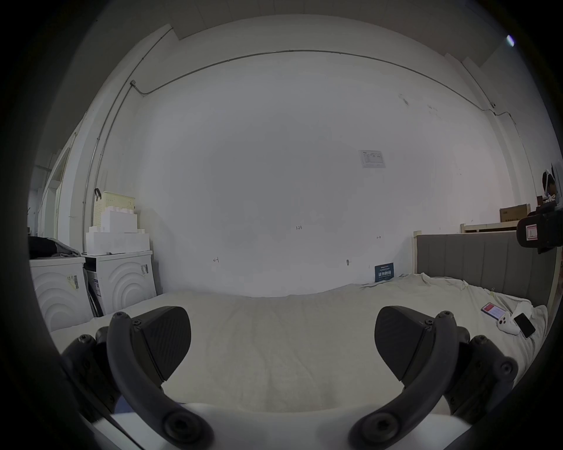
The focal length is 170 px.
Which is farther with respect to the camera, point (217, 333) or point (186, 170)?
point (186, 170)

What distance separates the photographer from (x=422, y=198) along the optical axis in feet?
3.66

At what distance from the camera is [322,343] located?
484mm

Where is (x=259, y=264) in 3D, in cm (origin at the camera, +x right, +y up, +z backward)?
(-16.3, -27.7, -116.2)

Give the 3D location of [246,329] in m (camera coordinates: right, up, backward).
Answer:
(-0.152, -0.450, -0.617)

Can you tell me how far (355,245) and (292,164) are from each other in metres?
0.76

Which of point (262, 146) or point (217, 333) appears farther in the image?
point (262, 146)

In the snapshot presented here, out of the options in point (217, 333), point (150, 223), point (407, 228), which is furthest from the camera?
point (150, 223)

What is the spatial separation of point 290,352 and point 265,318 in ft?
0.95

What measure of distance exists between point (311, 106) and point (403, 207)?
1181 millimetres

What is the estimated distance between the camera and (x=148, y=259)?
3.491 feet

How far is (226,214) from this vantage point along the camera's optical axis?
3.961 feet

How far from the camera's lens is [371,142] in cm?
117.4

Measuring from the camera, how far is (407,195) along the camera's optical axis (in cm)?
112.8

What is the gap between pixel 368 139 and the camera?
46.38 inches

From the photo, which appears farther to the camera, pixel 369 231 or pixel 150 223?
pixel 150 223

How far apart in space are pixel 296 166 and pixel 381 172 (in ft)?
2.29

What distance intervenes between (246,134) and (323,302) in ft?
4.49

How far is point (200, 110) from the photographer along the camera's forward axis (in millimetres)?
1295

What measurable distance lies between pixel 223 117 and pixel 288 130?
2.074 ft

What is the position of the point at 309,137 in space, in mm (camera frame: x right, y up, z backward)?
(220, 708, -1206)

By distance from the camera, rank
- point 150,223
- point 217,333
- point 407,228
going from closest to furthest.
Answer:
1. point 217,333
2. point 407,228
3. point 150,223

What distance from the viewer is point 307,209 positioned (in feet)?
3.85
